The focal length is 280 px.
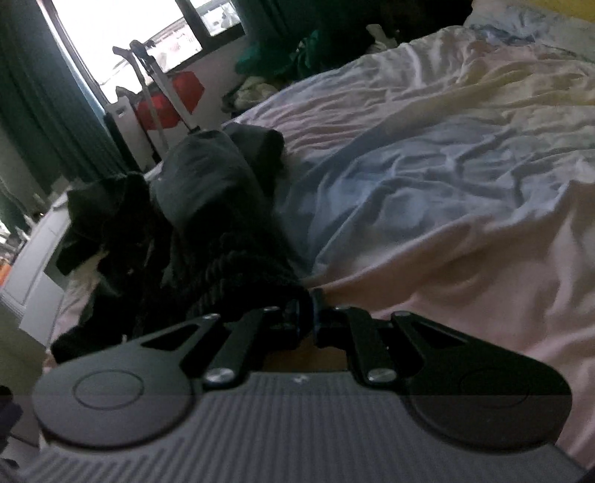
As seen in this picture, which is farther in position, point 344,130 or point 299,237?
point 344,130

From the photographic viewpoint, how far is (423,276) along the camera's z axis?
191 mm

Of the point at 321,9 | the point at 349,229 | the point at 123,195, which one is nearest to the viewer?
the point at 349,229

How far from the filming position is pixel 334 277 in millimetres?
215

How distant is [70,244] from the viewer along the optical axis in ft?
1.514

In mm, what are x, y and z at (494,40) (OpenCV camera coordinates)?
(547, -552, 497)

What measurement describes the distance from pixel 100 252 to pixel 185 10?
67.18 inches

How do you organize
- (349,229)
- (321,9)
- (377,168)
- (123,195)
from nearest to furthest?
(349,229), (377,168), (123,195), (321,9)

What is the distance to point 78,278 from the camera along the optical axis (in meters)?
0.444

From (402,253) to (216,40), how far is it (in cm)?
184.5

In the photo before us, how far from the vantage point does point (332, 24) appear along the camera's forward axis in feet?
4.144

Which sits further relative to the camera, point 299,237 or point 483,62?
point 483,62

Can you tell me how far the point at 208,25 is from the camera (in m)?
1.350

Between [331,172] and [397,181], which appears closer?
[397,181]

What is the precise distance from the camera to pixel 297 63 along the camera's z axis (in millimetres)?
1184

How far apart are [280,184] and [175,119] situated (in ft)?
3.825

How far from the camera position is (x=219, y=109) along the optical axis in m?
1.495

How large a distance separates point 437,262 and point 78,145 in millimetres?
2148

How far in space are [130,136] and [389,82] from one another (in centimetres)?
103.6

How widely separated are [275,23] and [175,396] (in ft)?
5.665

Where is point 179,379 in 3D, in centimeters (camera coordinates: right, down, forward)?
(-2.8, 3.3, 5.1)

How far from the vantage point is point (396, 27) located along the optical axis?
116.8 cm

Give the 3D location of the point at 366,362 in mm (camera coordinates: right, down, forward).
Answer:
(15, 31, 60)
